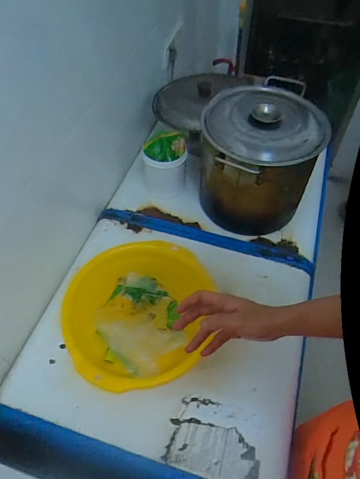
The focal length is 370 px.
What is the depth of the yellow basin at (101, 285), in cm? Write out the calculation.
Opposite edges: (67, 289), (215, 289)
True span ≈ 29.6 cm
Span in the image = 215 − 67 = 148 px
Depth = focal length × true span / span in the image = 370 × 29.6 / 148 = 74.0 cm
